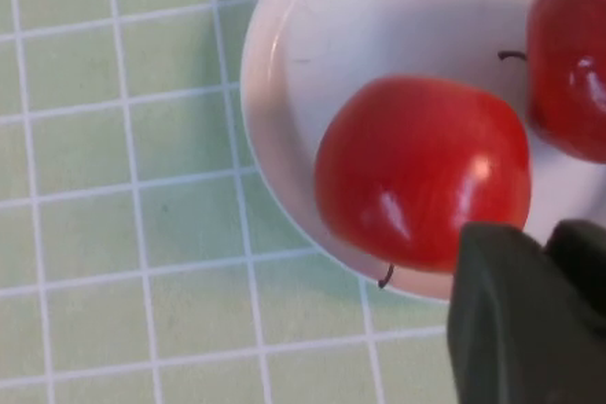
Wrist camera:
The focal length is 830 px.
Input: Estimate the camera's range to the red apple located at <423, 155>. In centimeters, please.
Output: 30 cm
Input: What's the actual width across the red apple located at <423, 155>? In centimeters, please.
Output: 8 cm
